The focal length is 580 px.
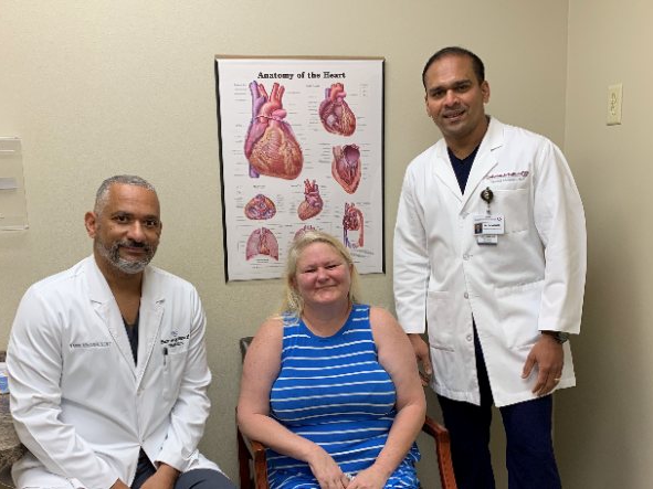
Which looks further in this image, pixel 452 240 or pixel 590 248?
pixel 590 248

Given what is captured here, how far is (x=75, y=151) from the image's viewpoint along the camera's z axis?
2157 mm

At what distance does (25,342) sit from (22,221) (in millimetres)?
674

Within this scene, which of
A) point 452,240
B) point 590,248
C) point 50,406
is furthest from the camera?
point 590,248

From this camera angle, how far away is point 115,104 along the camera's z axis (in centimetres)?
217

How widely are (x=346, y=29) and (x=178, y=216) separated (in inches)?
39.5

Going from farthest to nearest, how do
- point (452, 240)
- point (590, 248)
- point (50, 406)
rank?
1. point (590, 248)
2. point (452, 240)
3. point (50, 406)

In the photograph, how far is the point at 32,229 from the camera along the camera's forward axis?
216 cm

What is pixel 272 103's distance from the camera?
7.51 feet

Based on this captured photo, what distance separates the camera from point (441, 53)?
1975 mm

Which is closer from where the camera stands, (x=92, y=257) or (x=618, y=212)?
(x=92, y=257)

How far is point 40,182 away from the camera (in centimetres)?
215

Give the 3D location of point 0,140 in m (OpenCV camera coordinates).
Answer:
(-1.18, -0.38, 2.09)

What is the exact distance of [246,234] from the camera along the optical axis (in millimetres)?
2338

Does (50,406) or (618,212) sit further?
(618,212)

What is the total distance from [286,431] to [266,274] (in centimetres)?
78

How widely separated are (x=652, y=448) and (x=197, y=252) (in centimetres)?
184

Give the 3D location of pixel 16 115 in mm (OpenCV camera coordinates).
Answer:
(-1129, -470, 2103)

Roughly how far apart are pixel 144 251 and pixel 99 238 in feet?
0.45

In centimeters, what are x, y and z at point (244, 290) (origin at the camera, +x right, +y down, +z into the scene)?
(-34, 19, 237)

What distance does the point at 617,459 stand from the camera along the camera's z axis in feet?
7.38

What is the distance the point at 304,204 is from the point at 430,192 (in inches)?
21.7

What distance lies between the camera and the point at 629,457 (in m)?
2.18
